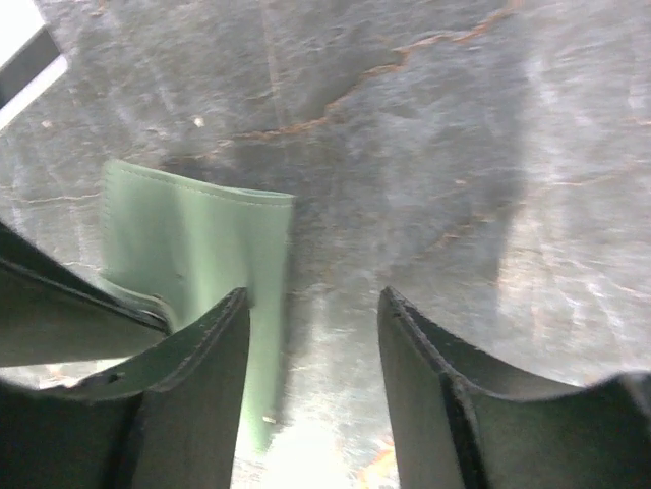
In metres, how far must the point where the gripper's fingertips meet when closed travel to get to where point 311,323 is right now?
0.024

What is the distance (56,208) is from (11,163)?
0.094 feet

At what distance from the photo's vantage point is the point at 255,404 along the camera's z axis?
18.6 cm

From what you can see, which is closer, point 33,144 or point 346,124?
point 346,124

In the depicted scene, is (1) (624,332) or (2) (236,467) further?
(2) (236,467)

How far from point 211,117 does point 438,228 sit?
0.299 feet

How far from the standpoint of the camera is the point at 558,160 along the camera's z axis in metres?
0.135

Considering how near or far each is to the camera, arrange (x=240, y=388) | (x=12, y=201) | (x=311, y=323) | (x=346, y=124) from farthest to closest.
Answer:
(x=12, y=201) → (x=311, y=323) → (x=346, y=124) → (x=240, y=388)

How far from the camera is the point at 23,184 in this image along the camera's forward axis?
7.53 inches

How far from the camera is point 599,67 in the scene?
127mm

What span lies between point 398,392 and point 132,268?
0.127m

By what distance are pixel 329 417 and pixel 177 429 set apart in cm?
11.7

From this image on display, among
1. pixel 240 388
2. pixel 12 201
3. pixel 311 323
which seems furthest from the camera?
pixel 12 201

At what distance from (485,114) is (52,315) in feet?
0.478

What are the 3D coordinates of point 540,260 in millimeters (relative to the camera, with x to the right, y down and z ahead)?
(70, 5, 143)

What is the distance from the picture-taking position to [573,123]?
0.433 feet

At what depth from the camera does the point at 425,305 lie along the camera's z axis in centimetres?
15.6

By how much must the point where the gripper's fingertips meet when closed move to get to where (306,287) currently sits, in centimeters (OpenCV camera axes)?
(-0.3, -0.1, 1.8)

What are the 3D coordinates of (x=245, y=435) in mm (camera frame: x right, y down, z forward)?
(-35, 83, 191)

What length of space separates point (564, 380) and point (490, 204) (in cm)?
6.6

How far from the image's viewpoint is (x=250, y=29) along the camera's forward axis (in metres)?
0.150

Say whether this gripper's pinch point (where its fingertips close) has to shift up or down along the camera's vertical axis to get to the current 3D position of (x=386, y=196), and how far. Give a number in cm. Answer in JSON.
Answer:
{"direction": "up", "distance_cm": 3.4}

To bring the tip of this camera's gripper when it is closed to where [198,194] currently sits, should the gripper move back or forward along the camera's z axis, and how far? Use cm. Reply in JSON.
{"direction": "forward", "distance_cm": 1.9}

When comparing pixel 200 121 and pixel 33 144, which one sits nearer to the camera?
pixel 200 121

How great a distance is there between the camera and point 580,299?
143mm

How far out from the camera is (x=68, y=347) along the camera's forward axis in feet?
0.476

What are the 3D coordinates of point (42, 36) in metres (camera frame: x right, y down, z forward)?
(-0.113, -0.083, 0.172)
